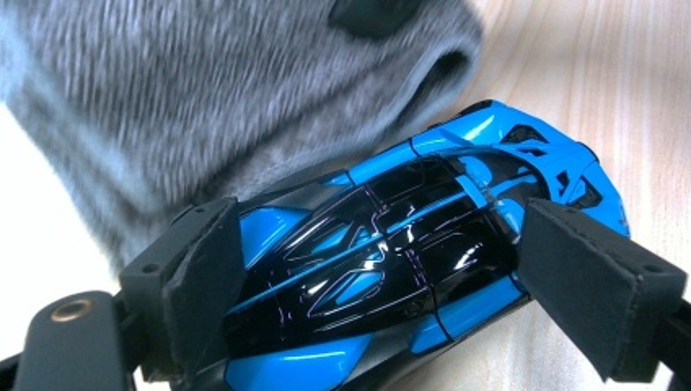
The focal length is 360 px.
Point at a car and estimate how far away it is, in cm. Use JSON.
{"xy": [380, 241], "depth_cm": 10.1}
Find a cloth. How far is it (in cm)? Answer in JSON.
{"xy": [181, 100], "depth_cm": 10.7}
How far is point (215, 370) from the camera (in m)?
0.078
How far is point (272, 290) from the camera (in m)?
0.087
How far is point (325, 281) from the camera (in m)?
0.096
